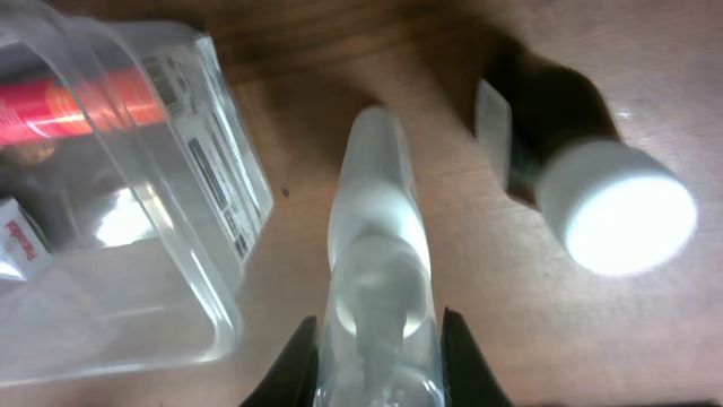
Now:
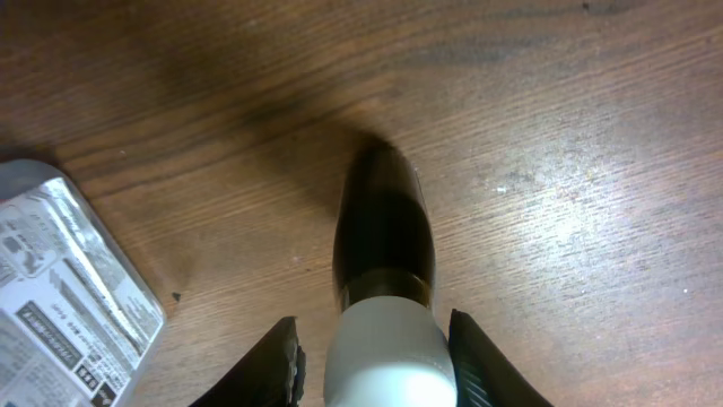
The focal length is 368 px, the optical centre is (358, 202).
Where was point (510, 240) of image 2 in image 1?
hidden
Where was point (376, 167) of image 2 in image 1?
[526, 68]
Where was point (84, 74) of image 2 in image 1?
out of view
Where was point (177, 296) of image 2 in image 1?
[286, 193]
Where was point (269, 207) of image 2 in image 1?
[395, 109]
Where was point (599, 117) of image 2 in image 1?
out of view
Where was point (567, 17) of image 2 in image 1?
out of view
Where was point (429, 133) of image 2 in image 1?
[568, 48]
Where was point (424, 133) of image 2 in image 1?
[563, 47]
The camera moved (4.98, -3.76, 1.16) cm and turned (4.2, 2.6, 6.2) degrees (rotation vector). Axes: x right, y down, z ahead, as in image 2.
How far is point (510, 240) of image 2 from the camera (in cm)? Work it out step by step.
Match in image 1: hidden, so can't triangulate
Estimated depth ≈ 19.0 cm
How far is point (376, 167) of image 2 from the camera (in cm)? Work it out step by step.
Match in image 1: (526, 68)
Lens distortion: small
With the camera's turn undone = (526, 68) rotated by (-4.2, -2.6, -6.2) degrees = (489, 84)
Shift in x = 489 - 376 = 113 px
Pixels from centre = 489 - 358 = 131 px
Depth = (focal length · move right - pixels from centre · move ahead) / shift = (368 · 4.98 - 131 · 1.16) / 113 = (1832.64 - 151.96) / 113 = 1680.68 / 113 = 14.9 cm
